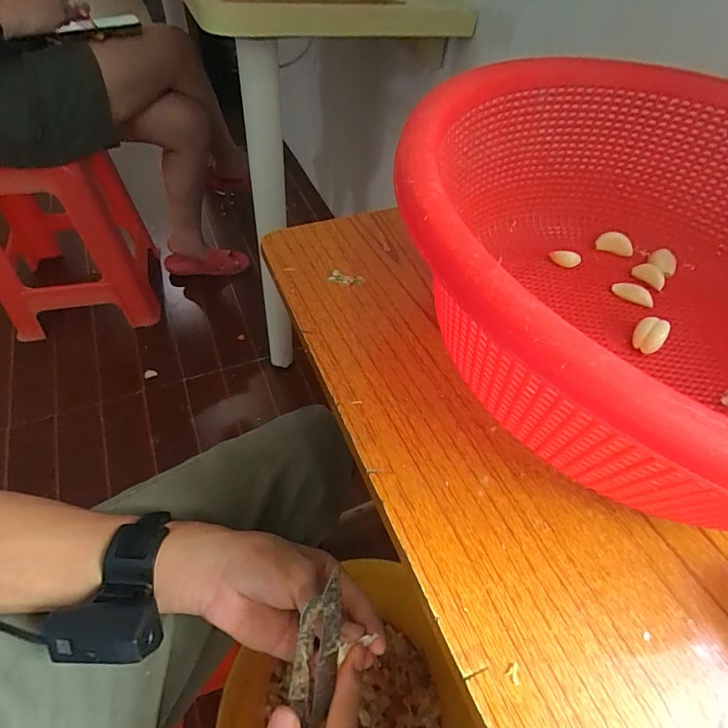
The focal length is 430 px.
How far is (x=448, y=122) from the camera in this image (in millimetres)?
251

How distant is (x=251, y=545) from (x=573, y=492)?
227 mm

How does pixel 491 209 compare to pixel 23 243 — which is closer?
pixel 491 209

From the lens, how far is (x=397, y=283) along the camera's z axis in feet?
1.11

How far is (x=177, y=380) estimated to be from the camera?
1.12m

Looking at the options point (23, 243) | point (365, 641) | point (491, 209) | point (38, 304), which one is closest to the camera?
point (365, 641)

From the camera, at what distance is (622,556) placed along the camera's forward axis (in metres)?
0.22

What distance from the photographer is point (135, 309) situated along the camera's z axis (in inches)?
46.20

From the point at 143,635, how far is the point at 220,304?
3.686ft

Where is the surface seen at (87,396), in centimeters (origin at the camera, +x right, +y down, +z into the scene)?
(-68.7, 8.1, 107.2)

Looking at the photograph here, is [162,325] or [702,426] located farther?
[162,325]

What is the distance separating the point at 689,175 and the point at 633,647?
34.6 centimetres

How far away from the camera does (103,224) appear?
102.9 centimetres

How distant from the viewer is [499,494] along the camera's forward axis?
0.24 meters

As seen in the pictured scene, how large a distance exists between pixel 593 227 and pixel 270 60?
1.678 ft

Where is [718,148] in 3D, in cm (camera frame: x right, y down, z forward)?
(27.1, -16.4, 32.9)

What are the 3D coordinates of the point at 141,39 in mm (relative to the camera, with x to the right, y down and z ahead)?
(-418, -609, 809)

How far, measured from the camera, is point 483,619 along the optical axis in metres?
0.20

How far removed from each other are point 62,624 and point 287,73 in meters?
1.26

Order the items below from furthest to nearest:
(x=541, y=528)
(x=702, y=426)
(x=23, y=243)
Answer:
(x=23, y=243) → (x=541, y=528) → (x=702, y=426)

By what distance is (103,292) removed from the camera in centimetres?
111.1

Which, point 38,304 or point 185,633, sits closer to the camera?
point 185,633

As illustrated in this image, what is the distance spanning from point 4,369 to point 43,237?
381mm
